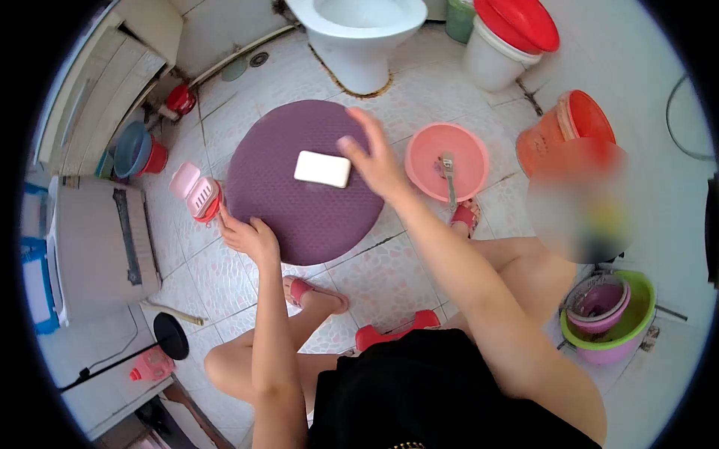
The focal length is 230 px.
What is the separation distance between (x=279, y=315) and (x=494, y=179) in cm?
81.8

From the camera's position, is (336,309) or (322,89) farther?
(322,89)

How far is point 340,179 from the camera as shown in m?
0.407

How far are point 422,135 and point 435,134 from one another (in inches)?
1.81

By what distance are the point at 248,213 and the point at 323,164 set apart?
0.179m

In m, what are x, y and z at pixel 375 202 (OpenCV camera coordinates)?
(0.008, -0.054, 0.442)

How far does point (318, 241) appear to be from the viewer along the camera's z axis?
421 millimetres

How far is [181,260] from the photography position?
2.455ft

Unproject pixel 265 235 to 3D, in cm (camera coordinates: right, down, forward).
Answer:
(-18.3, 0.9, 36.9)

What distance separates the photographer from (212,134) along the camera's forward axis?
2.506ft

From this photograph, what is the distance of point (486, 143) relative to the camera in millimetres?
770

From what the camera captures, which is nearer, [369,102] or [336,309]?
[336,309]

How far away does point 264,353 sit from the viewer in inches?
11.71

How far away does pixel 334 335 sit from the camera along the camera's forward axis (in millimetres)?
760

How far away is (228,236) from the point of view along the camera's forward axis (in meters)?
0.371

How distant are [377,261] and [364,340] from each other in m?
0.289

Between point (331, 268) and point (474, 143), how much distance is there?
0.649 m

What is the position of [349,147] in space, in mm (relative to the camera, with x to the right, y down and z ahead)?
(-32, -123, 327)

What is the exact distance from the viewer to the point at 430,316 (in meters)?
0.734

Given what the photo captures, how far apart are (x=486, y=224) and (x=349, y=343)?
0.662 meters
